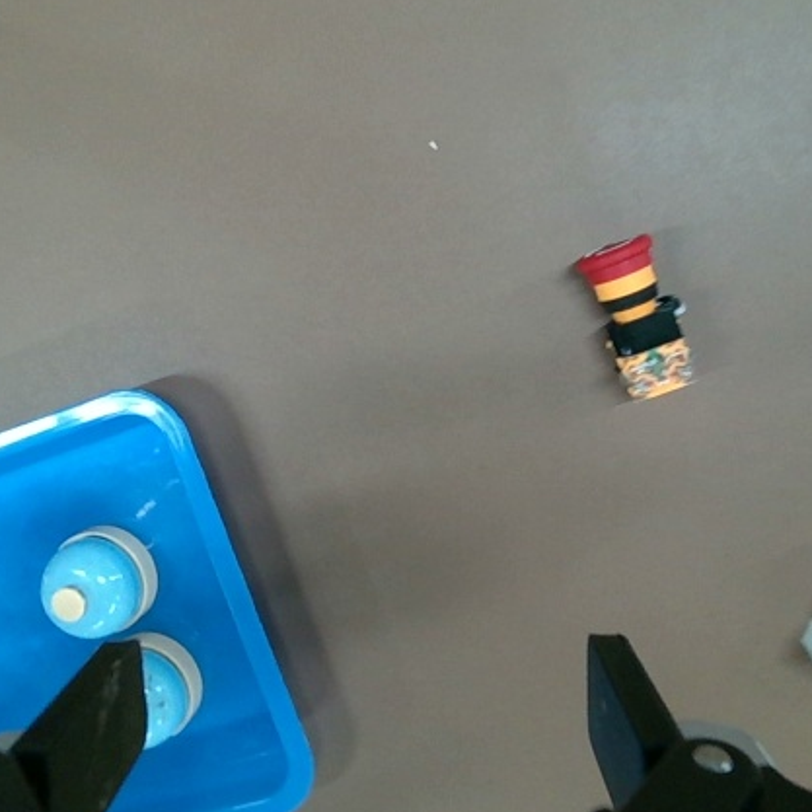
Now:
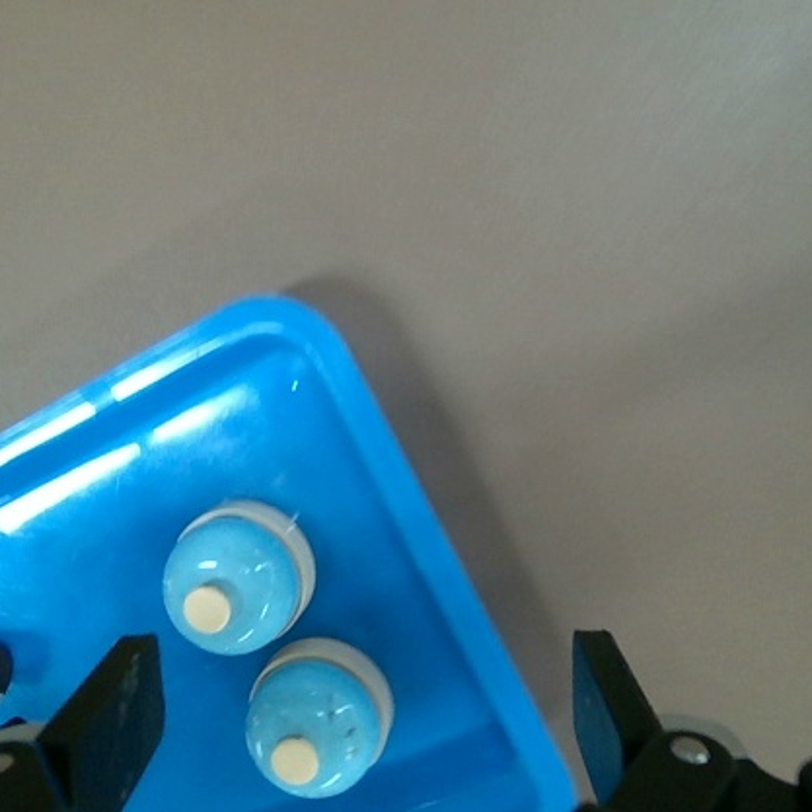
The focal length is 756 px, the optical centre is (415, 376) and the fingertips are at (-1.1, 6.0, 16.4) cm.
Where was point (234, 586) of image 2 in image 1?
[90, 590]
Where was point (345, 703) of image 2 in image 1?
[162, 683]
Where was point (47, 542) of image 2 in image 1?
out of view
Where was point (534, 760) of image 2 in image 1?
[288, 742]
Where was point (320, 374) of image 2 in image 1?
[169, 450]
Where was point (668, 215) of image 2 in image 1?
[425, 371]
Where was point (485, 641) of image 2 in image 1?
[261, 653]
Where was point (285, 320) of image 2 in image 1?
[149, 407]
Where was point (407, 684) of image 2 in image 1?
[213, 675]
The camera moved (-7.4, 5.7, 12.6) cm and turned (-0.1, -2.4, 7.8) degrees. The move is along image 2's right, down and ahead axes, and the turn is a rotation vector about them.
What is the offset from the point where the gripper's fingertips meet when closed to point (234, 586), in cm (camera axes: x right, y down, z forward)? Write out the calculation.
Match in image 1: (90, 590)
Lens distortion: small
With the camera's turn undone = (90, 590) rotated by (0.1, 2.4, -7.8) degrees = (158, 624)
Disparity in x = 158 - 234 = -76 px
Pixels from centre = 158 - 415 = -257 px
Depth = (focal length * move right - pixels from centre * move ahead) / disparity = (756 * (-7.4) - (-257) * 12.6) / (-76) = (-5594.4 - (-3238.2)) / (-76) = -2356.2 / (-76) = 31.0 cm
Right of the camera = (x - centre x) * depth / focal length = (234 - 415) * 31.0 / 756 = -7.4 cm
Down from the camera = (y - centre y) * depth / focal length = (586 - 376) * 31.0 / 756 = 8.6 cm
Offset = (right, down, depth) - fingertips = (-7.4, 8.6, 31.0) - (-1.1, 6.0, 16.4) = (-6.3, 2.6, 14.6) cm
Would closing now pinch that exact spot? no
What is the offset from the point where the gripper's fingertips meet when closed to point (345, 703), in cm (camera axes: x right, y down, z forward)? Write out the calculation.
Match in image 1: (162, 683)
Lens distortion: small
With the camera's turn undone = (162, 683) rotated by (0.1, 2.4, -7.8) degrees = (240, 707)
Disparity in x = 240 - 345 = -105 px
Pixels from centre = 240 - 415 = -175 px
Depth = (focal length * move right - pixels from centre * move ahead) / disparity = (756 * (-7.4) - (-175) * 12.6) / (-105) = (-5594.4 - (-2205)) / (-105) = -3389.4 / (-105) = 32.3 cm
Right of the camera = (x - centre x) * depth / focal length = (345 - 415) * 32.3 / 756 = -3.0 cm
Down from the camera = (y - centre y) * depth / focal length = (703 - 376) * 32.3 / 756 = 14.0 cm
Offset = (right, down, depth) - fingertips = (-3.0, 14.0, 32.3) - (-1.1, 6.0, 16.4) = (-1.9, 8.0, 15.9) cm
Would closing now pinch that exact spot? no
